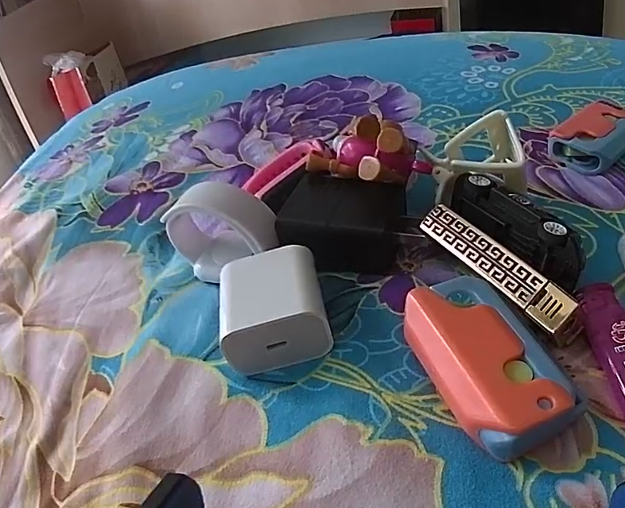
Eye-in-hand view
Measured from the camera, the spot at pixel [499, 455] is 0.13 m away.
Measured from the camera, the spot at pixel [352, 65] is 0.42 m away.
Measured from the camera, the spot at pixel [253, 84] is 0.44 m away.
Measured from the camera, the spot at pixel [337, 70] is 0.42 m away.
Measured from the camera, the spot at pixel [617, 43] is 0.39 m away.
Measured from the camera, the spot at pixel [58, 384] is 0.21 m away.
